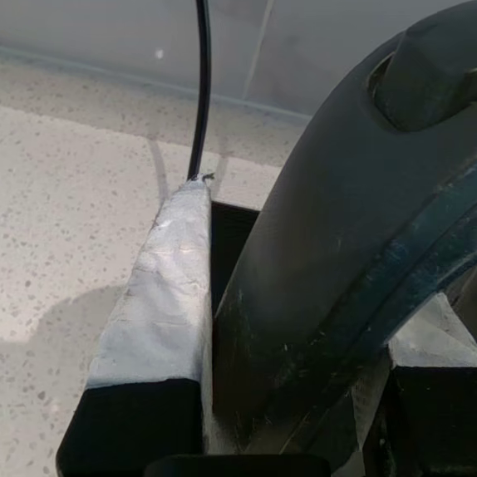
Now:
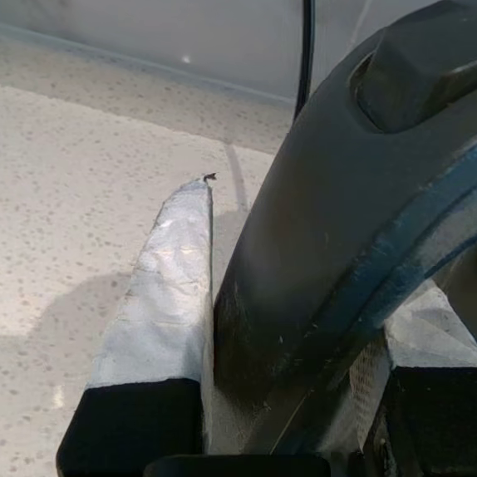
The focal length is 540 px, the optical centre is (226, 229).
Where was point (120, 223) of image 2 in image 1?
[37, 222]
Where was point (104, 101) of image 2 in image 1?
[24, 102]
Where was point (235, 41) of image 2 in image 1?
[148, 37]
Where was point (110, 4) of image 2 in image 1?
[19, 4]
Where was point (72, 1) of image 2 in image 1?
out of view
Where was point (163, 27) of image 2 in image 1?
[75, 26]
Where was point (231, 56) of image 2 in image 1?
[146, 53]
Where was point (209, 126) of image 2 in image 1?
[132, 123]
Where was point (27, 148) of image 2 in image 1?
out of view
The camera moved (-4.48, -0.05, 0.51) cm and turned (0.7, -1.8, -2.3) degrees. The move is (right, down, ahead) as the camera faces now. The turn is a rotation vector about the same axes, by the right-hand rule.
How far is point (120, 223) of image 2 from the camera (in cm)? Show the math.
Match in image 1: (37, 222)
Lens distortion: small
Without the rotation = (37, 222) rotated by (-0.7, 1.8, 2.3) degrees = (56, 221)
Parallax in x = 56 - 120 = -64 px
Pixels from centre = 56 - 226 = -170 px
Depth = (focal length · move right - pixels from centre · move ahead) / parallax = (540 · (-4.48) - (-170) · 0.51) / (-64) = (-2419.2 - (-86.7)) / (-64) = -2332.5 / (-64) = 36.4 cm
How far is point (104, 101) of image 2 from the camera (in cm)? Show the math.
Match in image 1: (24, 102)
Lens distortion: small
Without the rotation = (24, 102) rotated by (-0.7, 1.8, 2.3) degrees = (49, 103)
Parallax in x = 49 - 104 = -55 px
Pixels from centre = 49 - 226 = -177 px
Depth = (focal length · move right - pixels from centre · move ahead) / parallax = (540 · (-4.48) - (-177) · 0.51) / (-55) = (-2419.2 - (-90.27)) / (-55) = -2328.93 / (-55) = 42.3 cm
